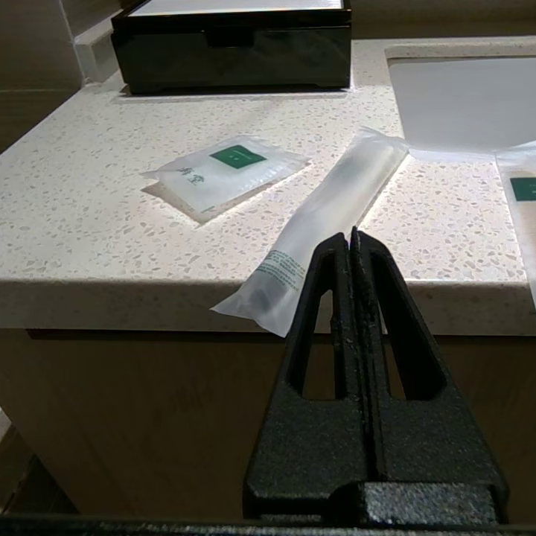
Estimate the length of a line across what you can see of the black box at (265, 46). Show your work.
Real size ≈ 21.2 cm
Endpoints: (115, 48), (350, 46)
Apparent size = √((350 - 115)² + (48 - 46)²) = 235 px
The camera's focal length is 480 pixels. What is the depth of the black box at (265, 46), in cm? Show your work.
Distance = focal length · real size / apparent size = 480 · 21.2 / 235 = 43.3 cm
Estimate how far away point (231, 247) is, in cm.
27.0
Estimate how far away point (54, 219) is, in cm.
30.0
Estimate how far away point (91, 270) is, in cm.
26.1
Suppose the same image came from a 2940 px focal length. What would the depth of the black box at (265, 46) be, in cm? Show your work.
Distance = focal length · real size / apparent size = 2940 · 21.2 / 235 = 265.2 cm
